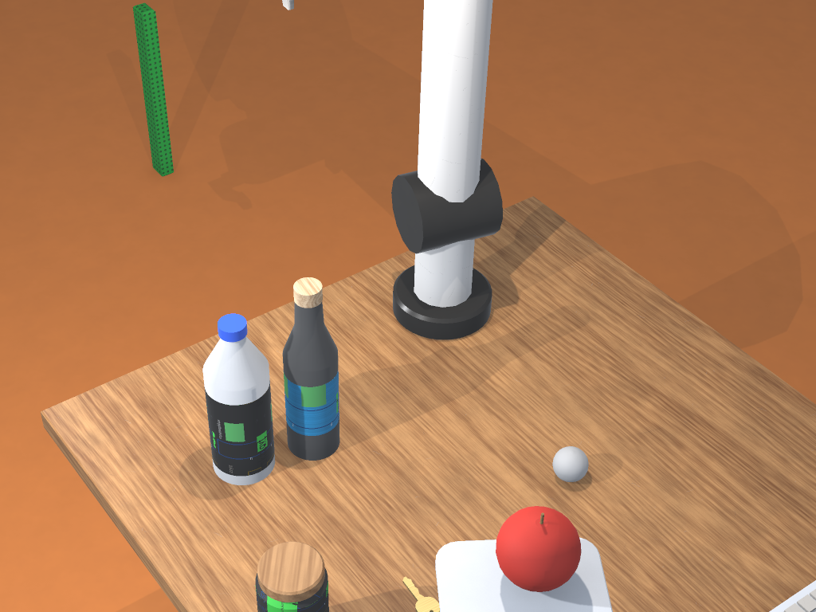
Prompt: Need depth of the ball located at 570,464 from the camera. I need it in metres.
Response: 1.46 metres

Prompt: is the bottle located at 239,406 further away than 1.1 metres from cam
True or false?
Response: true

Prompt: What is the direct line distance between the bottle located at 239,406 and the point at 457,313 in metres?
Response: 0.36 metres

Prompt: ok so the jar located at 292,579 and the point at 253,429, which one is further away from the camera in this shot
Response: the point at 253,429

